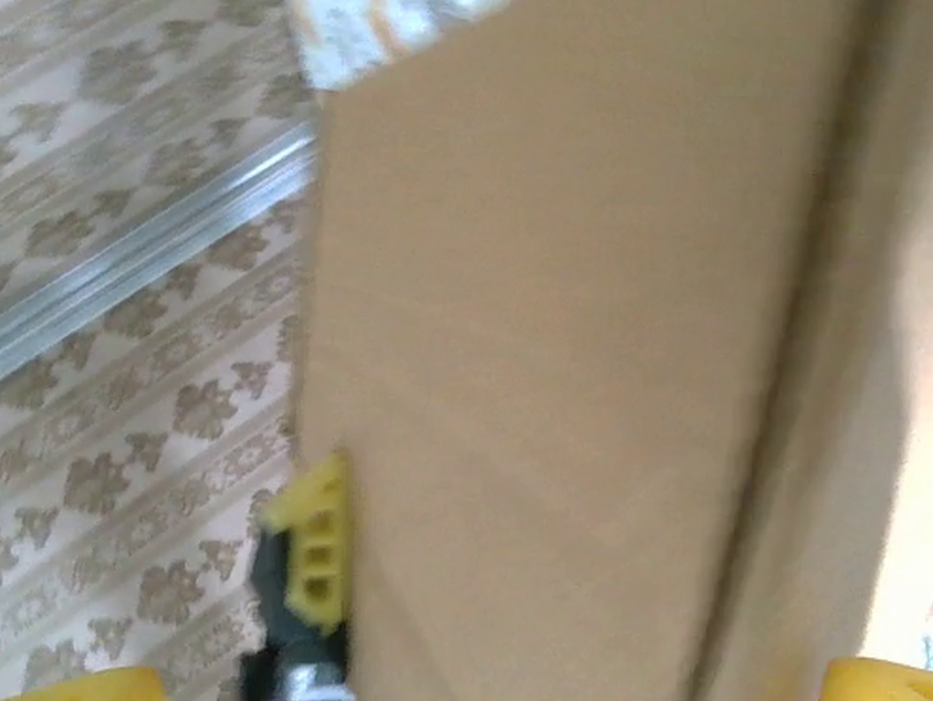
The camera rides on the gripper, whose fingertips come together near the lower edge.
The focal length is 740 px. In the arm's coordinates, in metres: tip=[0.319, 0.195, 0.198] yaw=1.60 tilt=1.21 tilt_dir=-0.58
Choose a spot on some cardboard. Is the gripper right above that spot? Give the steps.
Cardboard: pixel (575, 346)
Going straight down, the gripper lands at: (684, 561)
Error right in the image ≈ -0.038 m
Error up in the image ≈ -0.019 m, ignoring height (the point only appears above the landing spot because of the viewpoint)
Image right, in the arm's axes = (cos(yaw), sin(yaw)) = (cos(1.60), sin(1.60)) = (-0.029, 1.000)
Image up, in the arm's axes = (-sin(yaw), cos(yaw)) = (-1.000, -0.029)
Move = error right × image right + error up × image up = -0.038 × (-0.029, 1.000) + (-0.019) × (-1.000, -0.029) = (0.020, -0.037) m
Goal = tip + move = (0.319, 0.195) + (0.020, -0.037) = (0.339, 0.158) m
Distance to move = √(0.020² + (-0.037)²) = 0.042 m
Lined up (within 0.02 m)? 0.042 ≥ 0.02, so no
